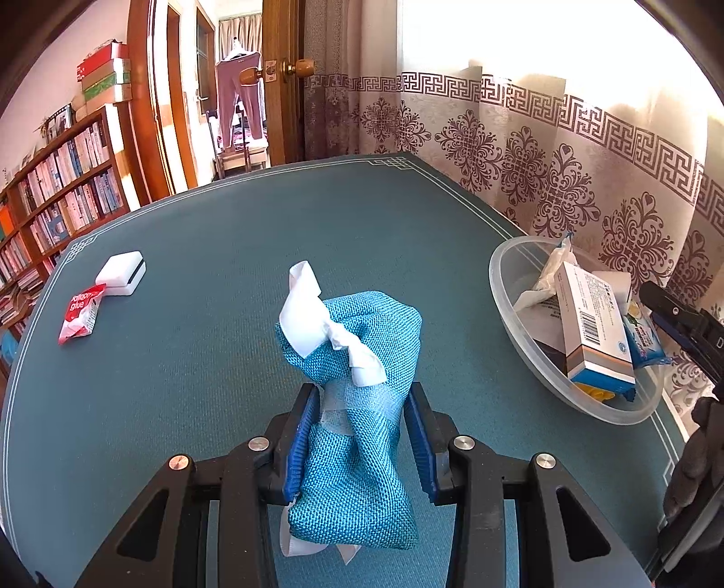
Using depth, how far is the point at <279, 195> from the point at <408, 214>? In centimeters, please. Digits only.
=> 19.0
Along the viewing direction, how far away is the point at <408, 214>? In centimeters, please. Digits only.
=> 34.1
Would you say the point at <279, 195> is behind the point at <196, 165>, depth-wise, from the camera's view?
=> No.
For the point at <514, 449> and the point at <432, 335>, whose distance to the camera is larger?
=> point at <432, 335>
What's the depth of the point at <470, 462> in this frame? In centimeters, please. Digits only.
=> 6.8
What depth would a depth sensor at the camera report for the point at <413, 163>? In centimeters, please. Digits only.
=> 48.6
If I drew a straight line from the point at <432, 335> to the point at <196, 165>, how long would it be? In centimeters, please. Digits only.
=> 271.6
